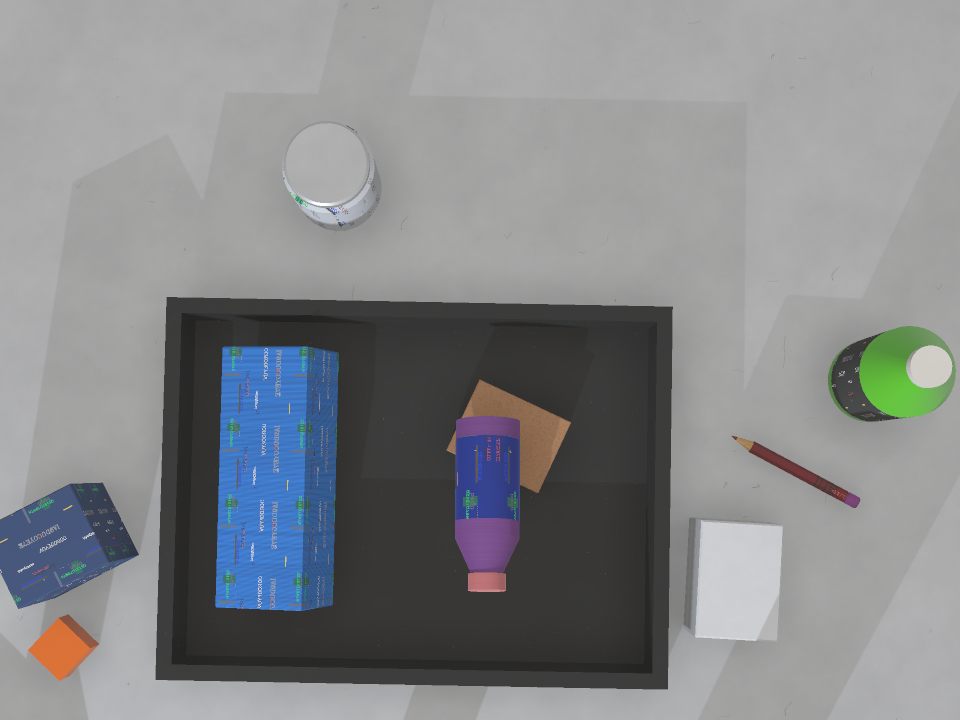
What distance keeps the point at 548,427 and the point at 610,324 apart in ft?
0.32

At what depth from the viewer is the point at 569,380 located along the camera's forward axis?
60.03 inches

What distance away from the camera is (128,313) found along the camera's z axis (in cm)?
153.1

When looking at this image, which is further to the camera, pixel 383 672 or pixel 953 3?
pixel 953 3

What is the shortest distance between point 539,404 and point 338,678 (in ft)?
0.91

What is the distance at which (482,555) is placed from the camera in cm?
143.2

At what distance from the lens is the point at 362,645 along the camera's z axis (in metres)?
1.51

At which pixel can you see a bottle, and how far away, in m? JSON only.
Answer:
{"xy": [892, 375], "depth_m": 1.353}

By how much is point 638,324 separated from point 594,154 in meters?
0.16

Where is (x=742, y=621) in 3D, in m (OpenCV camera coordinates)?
(0.204, 0.203, 1.432)

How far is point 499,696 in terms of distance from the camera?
1.51 m

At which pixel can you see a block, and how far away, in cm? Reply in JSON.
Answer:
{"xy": [733, 579], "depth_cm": 143.4}

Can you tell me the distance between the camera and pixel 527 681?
1438mm

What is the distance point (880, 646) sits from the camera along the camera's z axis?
1.51 m

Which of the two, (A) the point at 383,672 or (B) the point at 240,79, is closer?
(A) the point at 383,672

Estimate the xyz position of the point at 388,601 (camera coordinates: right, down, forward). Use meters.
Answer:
(-0.075, 0.198, 1.514)

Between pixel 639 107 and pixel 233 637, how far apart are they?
55.3 cm

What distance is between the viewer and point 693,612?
4.765ft
